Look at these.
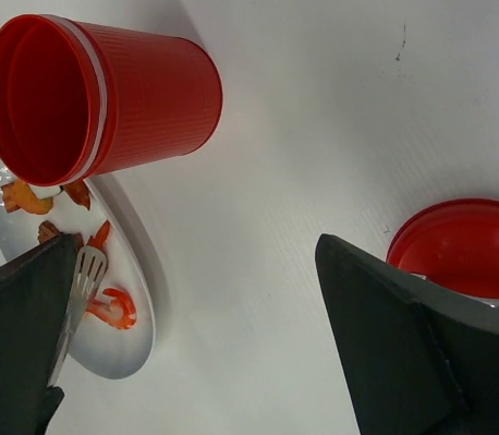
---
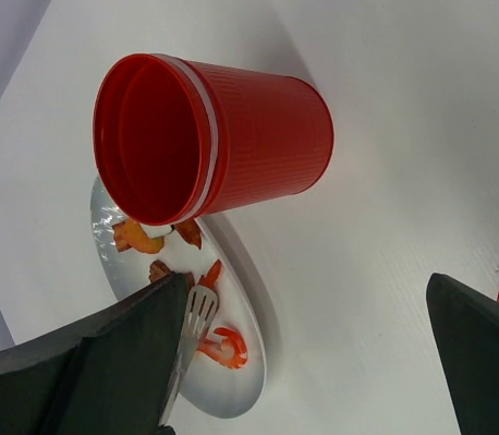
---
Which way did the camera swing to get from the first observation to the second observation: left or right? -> left
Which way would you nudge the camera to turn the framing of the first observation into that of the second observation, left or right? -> left
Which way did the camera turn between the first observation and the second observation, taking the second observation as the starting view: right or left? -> right
